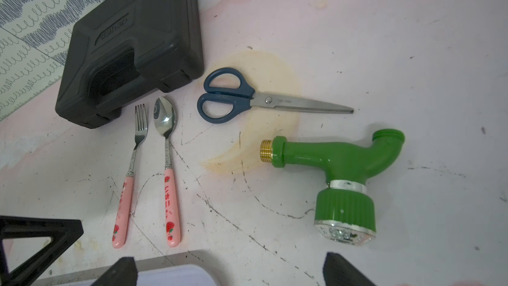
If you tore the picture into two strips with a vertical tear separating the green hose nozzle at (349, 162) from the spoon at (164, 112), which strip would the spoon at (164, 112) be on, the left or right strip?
Left.

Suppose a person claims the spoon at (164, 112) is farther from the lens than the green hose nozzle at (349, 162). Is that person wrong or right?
Right.

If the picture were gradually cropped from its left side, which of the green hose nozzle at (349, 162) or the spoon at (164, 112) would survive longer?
The green hose nozzle.

